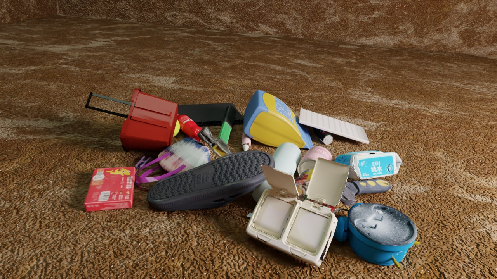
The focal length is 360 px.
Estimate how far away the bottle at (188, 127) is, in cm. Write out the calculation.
Edge pixels: (177, 118), (200, 138)
Real size across the line of sight ≈ 8.9 cm
Apparent size = √((200 − 177)² + (138 − 118)²) = 30 px
Depth = focal length × real size / apparent size = 360 × 8.9 / 30 = 106.8 cm
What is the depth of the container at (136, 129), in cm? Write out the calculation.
Edge pixels: (85, 107), (178, 107)
Real size across the line of sight ≈ 23.3 cm
Apparent size = 178 − 85 = 93 px
Depth = focal length × real size / apparent size = 360 × 23.3 / 93 = 90.2 cm
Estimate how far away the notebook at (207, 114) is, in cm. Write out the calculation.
Edge pixels: (178, 114), (238, 111)
Real size across the line of sight ≈ 19.6 cm
Apparent size = √((238 − 178)² + (114 − 111)²) = 60 px
Depth = focal length × real size / apparent size = 360 × 19.6 / 60 = 117.6 cm
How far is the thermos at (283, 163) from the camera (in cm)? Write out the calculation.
Edge pixels: (289, 142), (257, 201)
Real size across the line of sight ≈ 15.3 cm
Apparent size = √((289 − 257)² + (201 − 142)²) = 67 px
Depth = focal length × real size / apparent size = 360 × 15.3 / 67 = 82.2 cm
